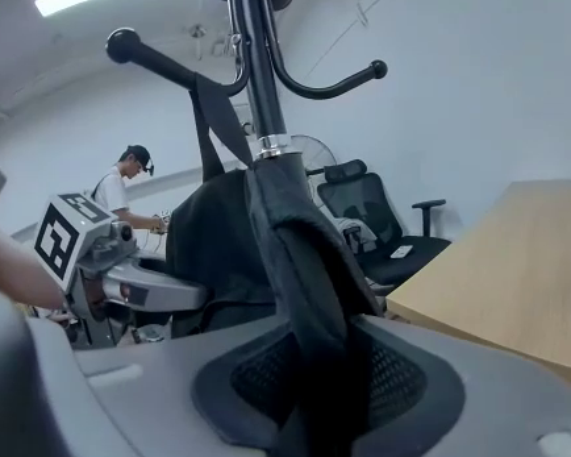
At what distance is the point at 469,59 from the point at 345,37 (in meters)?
1.044

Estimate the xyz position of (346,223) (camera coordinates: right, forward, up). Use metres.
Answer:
(0.272, 0.860, 0.023)

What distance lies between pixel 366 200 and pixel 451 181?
0.604 m

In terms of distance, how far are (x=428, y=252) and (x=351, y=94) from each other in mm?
1314

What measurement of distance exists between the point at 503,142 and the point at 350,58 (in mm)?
1268

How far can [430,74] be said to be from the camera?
2.375ft

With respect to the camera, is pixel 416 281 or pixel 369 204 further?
pixel 369 204

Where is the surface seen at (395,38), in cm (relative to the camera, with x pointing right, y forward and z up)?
(61.6, 80.8, 119.4)

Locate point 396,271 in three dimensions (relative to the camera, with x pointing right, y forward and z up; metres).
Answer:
(0.498, 0.804, -0.207)

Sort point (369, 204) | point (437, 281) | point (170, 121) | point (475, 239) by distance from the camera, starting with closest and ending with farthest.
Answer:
point (437, 281) < point (475, 239) < point (369, 204) < point (170, 121)

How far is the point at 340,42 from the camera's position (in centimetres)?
121.6

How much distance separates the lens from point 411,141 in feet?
3.312

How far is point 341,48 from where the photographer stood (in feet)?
4.023

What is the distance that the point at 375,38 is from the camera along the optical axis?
0.927 metres

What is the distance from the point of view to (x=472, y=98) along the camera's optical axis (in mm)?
578

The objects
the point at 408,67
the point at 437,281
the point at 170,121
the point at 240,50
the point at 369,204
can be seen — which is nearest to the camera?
the point at 240,50

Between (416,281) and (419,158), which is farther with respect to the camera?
(419,158)

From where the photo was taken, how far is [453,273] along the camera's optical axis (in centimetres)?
24.0

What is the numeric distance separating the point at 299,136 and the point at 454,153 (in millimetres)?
1353

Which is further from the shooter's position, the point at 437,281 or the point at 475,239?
the point at 475,239

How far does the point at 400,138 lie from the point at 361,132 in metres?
0.384

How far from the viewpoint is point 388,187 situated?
130.3 cm

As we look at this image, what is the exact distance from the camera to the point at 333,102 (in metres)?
1.545
